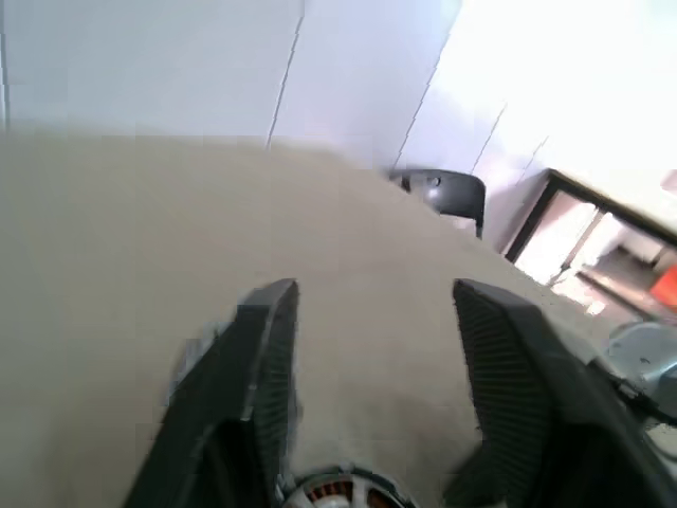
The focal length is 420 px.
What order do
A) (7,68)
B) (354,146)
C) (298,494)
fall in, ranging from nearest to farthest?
(298,494), (7,68), (354,146)

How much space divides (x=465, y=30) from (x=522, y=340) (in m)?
0.97

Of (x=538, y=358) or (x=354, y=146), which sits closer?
(x=538, y=358)

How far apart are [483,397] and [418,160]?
3.217ft

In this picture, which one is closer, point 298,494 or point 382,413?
point 298,494

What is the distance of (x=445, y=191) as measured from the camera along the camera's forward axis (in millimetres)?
1044

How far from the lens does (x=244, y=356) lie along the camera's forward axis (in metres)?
0.07

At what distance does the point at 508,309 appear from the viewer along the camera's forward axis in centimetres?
7.8

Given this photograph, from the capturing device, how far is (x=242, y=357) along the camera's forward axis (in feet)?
0.22

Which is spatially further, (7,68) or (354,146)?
(354,146)

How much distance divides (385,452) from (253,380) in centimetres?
21.0

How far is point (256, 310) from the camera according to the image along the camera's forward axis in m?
0.08

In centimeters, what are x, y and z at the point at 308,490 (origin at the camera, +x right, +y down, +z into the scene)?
(-1.3, 10.4, 18.3)

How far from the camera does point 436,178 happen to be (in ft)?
3.32

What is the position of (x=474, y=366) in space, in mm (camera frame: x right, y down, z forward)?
(30, 24, 92)

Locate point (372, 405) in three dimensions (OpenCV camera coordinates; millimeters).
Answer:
(24, 99, 276)

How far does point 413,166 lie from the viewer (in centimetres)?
101.8

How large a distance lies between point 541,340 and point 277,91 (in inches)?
27.37

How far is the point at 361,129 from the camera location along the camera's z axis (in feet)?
2.81

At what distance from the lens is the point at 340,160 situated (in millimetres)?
785

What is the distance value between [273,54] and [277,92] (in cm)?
6.2

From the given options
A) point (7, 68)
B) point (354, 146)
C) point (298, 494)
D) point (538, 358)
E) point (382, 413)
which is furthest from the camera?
point (354, 146)

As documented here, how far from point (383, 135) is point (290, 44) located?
0.31 metres
